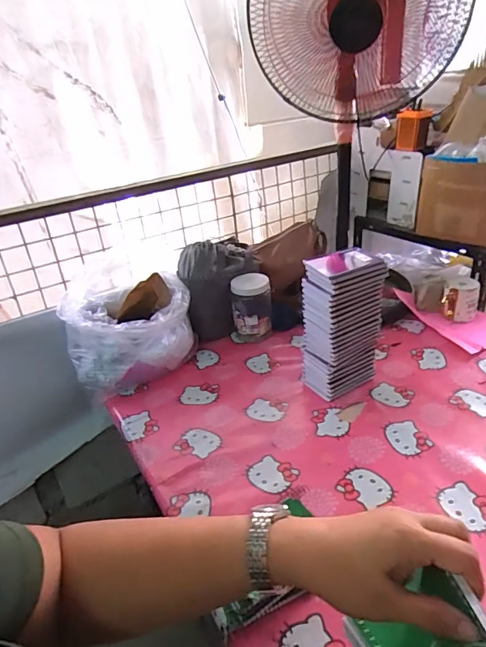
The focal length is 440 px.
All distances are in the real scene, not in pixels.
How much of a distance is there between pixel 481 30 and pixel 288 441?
2258 mm

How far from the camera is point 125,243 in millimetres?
1119

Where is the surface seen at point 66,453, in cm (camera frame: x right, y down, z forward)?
(-44.8, 33.0, 114.7)

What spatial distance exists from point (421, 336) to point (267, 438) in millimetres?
502

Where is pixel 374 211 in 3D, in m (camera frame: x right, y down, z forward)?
(0.435, -0.372, 1.438)

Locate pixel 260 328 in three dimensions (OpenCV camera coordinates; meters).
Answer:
(0.045, 0.013, 1.117)

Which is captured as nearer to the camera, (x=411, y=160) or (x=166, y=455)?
(x=166, y=455)

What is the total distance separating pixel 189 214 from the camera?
3.870 feet

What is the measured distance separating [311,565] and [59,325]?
2.983 ft

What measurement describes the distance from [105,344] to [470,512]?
2.473 ft

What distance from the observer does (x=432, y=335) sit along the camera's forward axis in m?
1.089

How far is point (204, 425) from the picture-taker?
0.902 metres

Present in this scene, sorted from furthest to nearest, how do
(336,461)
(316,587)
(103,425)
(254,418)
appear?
(103,425), (254,418), (336,461), (316,587)

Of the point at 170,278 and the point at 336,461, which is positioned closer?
the point at 336,461

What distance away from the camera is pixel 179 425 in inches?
35.56

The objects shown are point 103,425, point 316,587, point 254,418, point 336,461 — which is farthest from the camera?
point 103,425

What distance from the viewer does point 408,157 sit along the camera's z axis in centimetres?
119.7

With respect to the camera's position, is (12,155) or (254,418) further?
(12,155)

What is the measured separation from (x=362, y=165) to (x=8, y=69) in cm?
119.7

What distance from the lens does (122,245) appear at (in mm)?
1106

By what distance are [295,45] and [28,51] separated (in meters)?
1.068

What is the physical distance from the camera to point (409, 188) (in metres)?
1.242

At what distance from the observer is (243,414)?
91.7 centimetres
